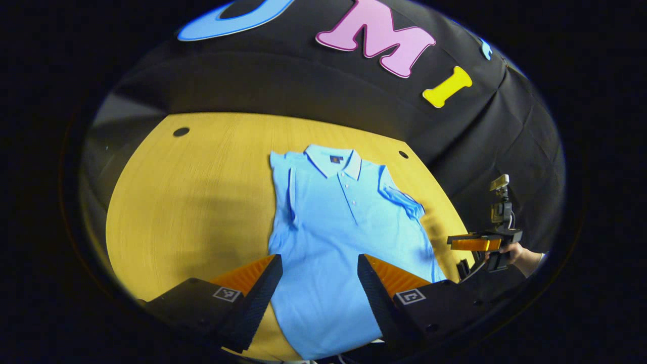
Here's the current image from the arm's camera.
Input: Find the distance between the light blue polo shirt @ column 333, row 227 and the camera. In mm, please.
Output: 288 millimeters
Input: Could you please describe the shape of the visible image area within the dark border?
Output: Rounded, like a fisheye view
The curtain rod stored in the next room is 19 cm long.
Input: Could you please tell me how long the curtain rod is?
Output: The curtain rod is 19 cm long.
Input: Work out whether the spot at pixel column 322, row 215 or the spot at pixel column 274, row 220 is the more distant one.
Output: the spot at pixel column 322, row 215
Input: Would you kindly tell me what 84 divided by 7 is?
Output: 12
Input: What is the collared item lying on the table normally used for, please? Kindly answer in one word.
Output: Wearing
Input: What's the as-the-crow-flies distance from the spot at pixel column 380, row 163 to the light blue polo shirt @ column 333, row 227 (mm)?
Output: 336 millimeters
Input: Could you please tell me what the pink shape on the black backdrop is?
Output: The letter M
